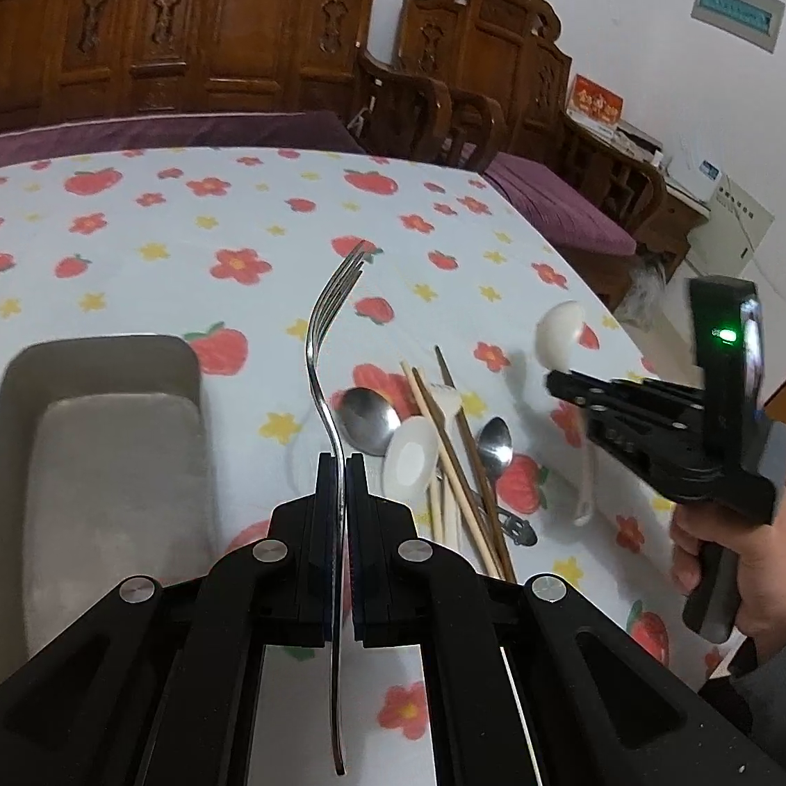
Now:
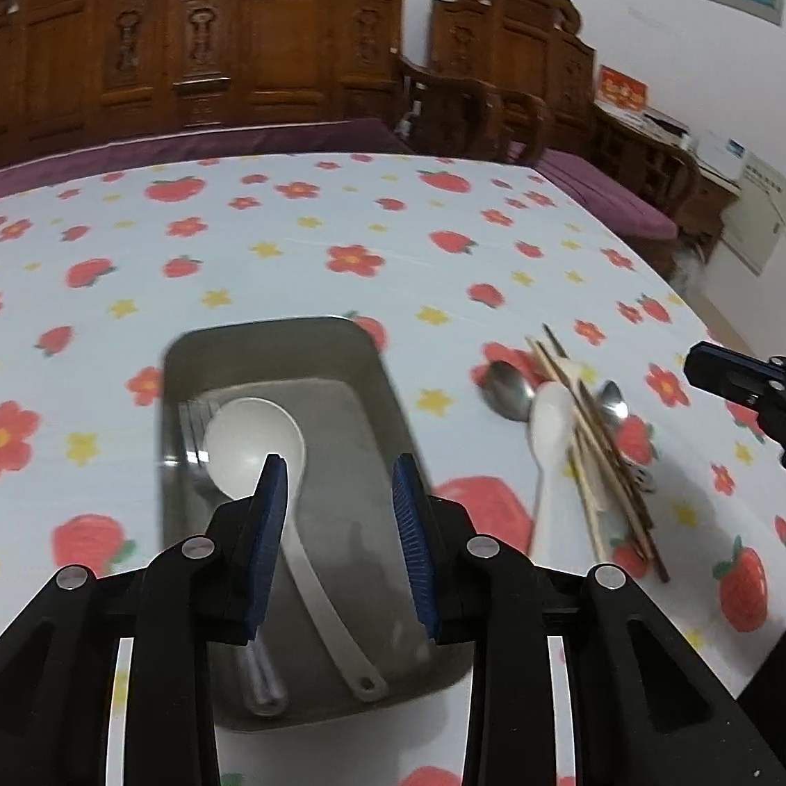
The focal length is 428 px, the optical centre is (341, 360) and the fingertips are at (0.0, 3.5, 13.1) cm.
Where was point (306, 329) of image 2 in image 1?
[138, 347]
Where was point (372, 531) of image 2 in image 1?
[184, 557]
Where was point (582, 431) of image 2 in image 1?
[445, 472]
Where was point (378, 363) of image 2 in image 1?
[199, 385]
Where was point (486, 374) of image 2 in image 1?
[343, 400]
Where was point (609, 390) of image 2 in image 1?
[494, 427]
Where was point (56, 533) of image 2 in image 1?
out of view
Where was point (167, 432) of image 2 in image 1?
[5, 440]
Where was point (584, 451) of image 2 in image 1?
[446, 494]
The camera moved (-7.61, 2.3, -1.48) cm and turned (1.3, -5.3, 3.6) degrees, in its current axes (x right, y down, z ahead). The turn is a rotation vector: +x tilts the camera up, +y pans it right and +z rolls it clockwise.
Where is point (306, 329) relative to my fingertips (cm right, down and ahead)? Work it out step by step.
In image 1: (138, 347)
Lens distortion: too large to triangulate
Depth by eye ≈ 26.0 cm
Right of the camera = (x - centre x) × depth / focal length = (306 - 341) × 26.0 / 428 = -2.1 cm
Down from the camera = (y - centre y) × depth / focal length = (329 - 360) × 26.0 / 428 = -1.9 cm
From the fingertips = (right, down, depth) - fingertips = (-2.1, -1.9, 26.0) - (0.0, 3.5, 13.1) = (-2.1, -5.4, 12.9) cm
Between the fingers? no
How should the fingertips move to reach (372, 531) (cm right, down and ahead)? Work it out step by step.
In image 1: (184, 557)
Lens distortion: too large to triangulate
Depth by eye ≈ 22.2 cm
Right of the camera ≈ 1.7 cm
Down from the camera ≈ 9.4 cm
From the fingertips = (right, down, depth) - fingertips = (1.7, 9.4, 22.2) - (0.0, 3.5, 13.1) = (1.7, 5.9, 9.1) cm
Between the fingers? no
